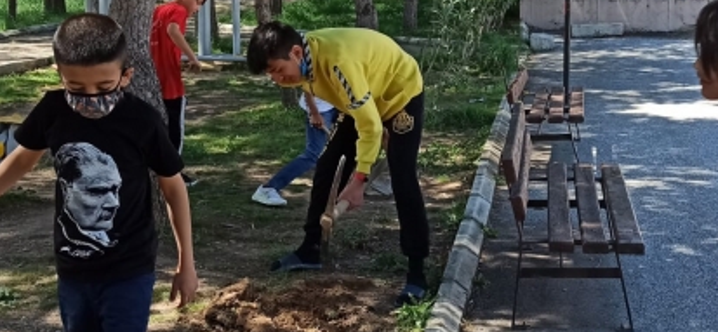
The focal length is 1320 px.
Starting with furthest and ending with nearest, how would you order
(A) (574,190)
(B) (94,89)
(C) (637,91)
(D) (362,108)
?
(C) (637,91) → (A) (574,190) → (D) (362,108) → (B) (94,89)

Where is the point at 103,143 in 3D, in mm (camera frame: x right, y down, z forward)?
(-760, -67, 3919)

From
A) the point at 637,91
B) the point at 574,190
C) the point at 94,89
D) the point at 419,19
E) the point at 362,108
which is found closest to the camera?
the point at 94,89

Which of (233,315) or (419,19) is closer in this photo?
(233,315)

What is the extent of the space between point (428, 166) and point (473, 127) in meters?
1.89

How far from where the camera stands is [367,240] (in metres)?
7.69

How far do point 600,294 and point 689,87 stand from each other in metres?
8.49

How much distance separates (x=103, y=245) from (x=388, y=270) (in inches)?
130

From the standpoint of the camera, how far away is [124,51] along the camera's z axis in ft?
12.9

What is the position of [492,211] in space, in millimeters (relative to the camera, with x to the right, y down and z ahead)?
(873, 294, 8635)

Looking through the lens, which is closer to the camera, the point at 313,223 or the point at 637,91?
the point at 313,223

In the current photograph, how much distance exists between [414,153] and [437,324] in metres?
0.90

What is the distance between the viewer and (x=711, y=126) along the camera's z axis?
1199 centimetres

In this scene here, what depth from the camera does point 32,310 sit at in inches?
244

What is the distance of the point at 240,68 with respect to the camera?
16.3 m

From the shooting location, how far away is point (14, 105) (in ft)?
43.5

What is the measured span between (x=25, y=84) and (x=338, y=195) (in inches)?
361

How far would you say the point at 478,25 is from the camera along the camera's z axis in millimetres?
14409

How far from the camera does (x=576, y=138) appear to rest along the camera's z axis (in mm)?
10792

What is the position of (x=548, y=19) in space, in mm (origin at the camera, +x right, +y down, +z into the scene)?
(3029, -2336, 21101)

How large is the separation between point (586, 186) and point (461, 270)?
0.89 metres

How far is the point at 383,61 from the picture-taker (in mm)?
6219

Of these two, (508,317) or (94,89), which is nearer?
(94,89)
